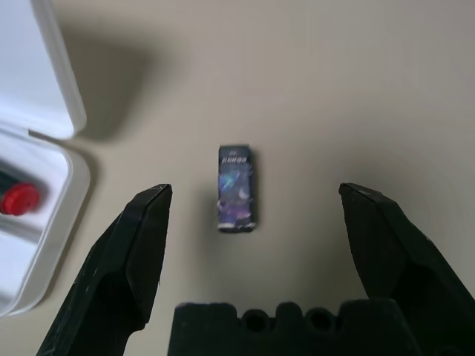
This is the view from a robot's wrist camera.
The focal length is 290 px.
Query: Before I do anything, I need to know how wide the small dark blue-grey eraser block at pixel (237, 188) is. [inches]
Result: Roughly 0.7 in.
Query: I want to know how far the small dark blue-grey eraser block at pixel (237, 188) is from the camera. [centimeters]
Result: I'd estimate 14.5 cm.
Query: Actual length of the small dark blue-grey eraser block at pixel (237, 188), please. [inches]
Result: I'd put the small dark blue-grey eraser block at pixel (237, 188) at 1.7 in.
